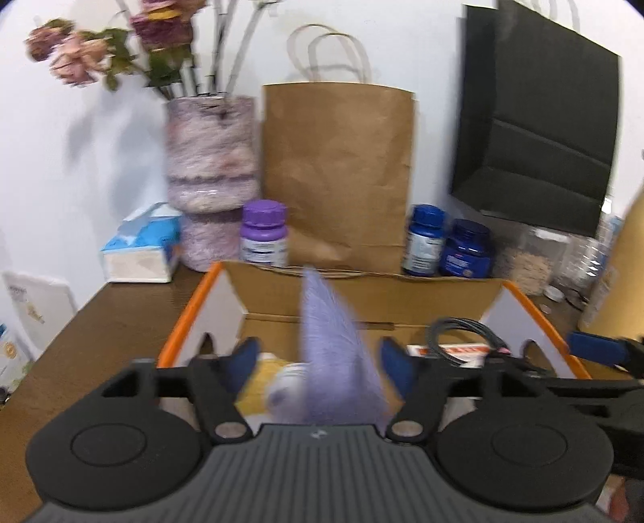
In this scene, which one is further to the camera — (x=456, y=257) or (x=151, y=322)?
(x=456, y=257)

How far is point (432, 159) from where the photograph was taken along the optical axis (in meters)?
0.42

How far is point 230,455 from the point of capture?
0.05 metres

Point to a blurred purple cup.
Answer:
(337, 362)

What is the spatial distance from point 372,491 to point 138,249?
39.2 cm

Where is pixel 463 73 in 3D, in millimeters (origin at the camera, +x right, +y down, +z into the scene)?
(213, -289, 337)

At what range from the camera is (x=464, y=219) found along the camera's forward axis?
0.47 m

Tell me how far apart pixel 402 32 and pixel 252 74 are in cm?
23.4

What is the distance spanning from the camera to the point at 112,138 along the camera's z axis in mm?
415

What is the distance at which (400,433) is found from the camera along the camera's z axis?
5.8 centimetres

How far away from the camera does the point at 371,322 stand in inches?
12.87

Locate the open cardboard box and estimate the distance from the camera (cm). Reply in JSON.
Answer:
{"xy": [362, 294], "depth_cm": 30.9}

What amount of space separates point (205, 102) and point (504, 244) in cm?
46.0

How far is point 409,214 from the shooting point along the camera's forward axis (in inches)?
16.90

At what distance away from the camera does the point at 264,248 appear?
36.2 cm

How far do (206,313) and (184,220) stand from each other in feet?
0.64

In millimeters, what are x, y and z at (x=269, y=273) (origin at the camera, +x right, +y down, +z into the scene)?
(-50, 5, 296)

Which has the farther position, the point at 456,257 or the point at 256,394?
the point at 456,257

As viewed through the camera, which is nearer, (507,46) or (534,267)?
(507,46)
